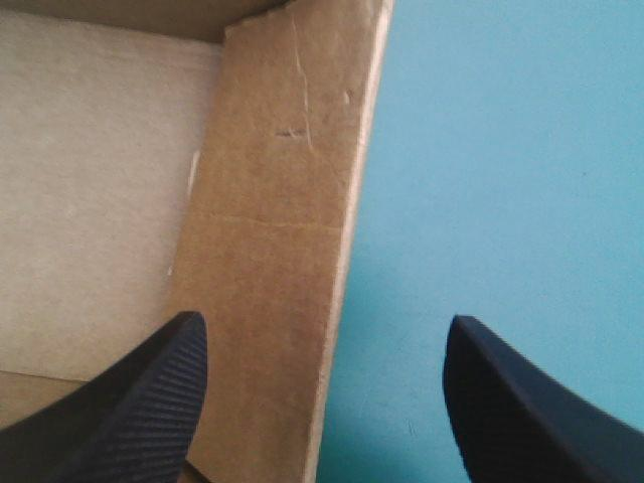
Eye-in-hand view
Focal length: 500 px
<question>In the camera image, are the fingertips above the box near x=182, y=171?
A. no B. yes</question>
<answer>A</answer>
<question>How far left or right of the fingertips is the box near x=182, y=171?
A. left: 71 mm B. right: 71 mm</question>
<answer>A</answer>
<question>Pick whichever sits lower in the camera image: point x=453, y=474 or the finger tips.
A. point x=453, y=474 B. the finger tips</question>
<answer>A</answer>
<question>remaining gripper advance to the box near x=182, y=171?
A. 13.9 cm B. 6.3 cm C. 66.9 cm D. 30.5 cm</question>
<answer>A</answer>
